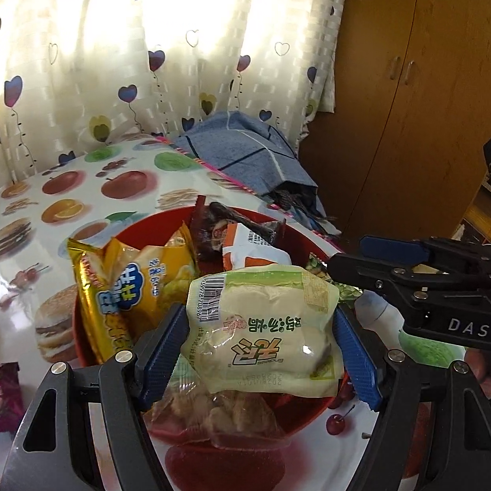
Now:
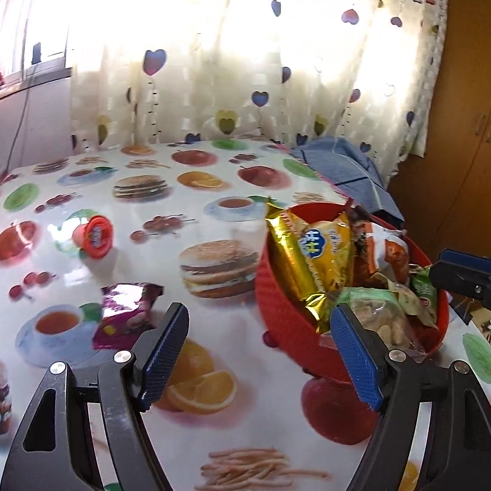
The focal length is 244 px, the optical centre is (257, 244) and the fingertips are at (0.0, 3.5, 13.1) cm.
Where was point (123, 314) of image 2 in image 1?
out of view
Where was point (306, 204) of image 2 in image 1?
[144, 220]
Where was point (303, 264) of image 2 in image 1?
[102, 327]
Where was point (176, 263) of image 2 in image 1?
[34, 326]
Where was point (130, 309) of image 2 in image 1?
out of view
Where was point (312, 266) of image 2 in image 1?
[112, 329]
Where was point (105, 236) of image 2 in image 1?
out of view
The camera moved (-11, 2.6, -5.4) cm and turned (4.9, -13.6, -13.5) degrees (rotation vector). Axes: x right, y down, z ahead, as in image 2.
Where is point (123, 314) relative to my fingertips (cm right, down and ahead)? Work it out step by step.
In image 1: out of view, so can't triangulate
Estimated depth ≈ 15.6 cm
Right of the camera ≈ -9.9 cm
Down from the camera ≈ 5.2 cm
Offset = (right, down, depth) − fingertips = (-9.9, 5.2, 15.6) − (0.0, 3.5, 13.1) = (-9.9, 1.7, 2.5) cm
Would the fingertips close on that exact spot? no
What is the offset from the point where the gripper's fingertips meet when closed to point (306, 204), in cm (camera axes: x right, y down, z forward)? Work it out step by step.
In image 1: (144, 220)
Lens distortion: too large to triangulate
Estimated depth ≈ 28.8 cm
Right of the camera ≈ 6.0 cm
Down from the camera ≈ -4.9 cm
Offset = (right, down, depth) − fingertips = (6.0, -4.9, 28.8) − (0.0, 3.5, 13.1) = (6.0, -8.4, 15.7) cm
Would the fingertips close on that exact spot? no
